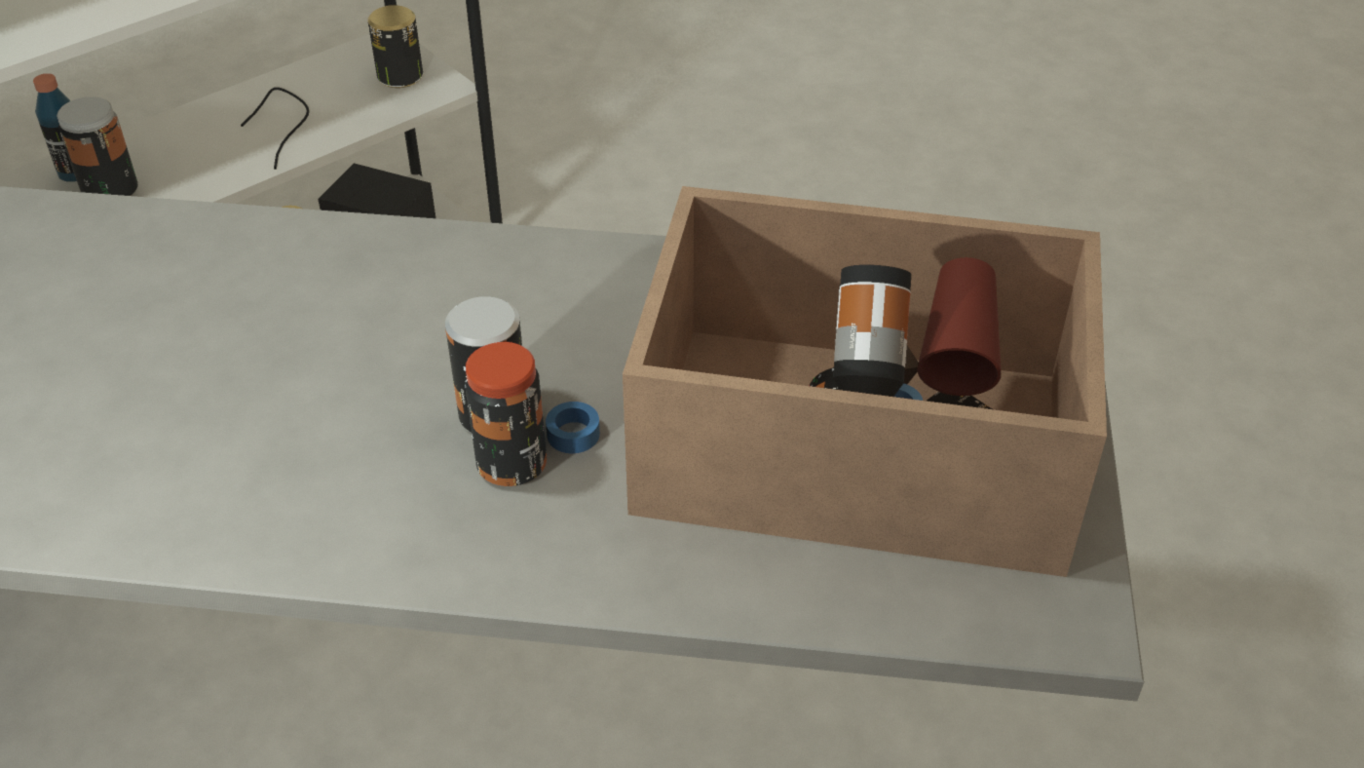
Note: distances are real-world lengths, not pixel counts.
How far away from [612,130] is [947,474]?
5.796 ft

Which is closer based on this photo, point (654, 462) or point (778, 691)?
point (654, 462)

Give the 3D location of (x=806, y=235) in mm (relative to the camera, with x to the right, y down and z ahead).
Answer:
(115, -138, 1352)

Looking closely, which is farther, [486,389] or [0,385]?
[0,385]

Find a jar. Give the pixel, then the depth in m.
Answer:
[506,413], 1.243 m

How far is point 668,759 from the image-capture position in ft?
5.943

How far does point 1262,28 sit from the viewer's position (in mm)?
3094

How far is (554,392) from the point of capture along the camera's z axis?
4.598ft

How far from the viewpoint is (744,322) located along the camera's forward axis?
1438 millimetres

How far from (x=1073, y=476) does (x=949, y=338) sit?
0.162 meters

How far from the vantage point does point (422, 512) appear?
50.81 inches

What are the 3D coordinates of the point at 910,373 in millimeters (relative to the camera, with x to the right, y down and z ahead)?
(200, -9, 1281)

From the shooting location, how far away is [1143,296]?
8.059 feet

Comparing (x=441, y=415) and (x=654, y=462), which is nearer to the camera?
(x=654, y=462)

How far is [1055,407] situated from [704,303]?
34.8cm

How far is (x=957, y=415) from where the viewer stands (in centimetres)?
113.7

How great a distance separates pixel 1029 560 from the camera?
1.232 metres

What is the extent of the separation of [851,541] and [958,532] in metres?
0.093
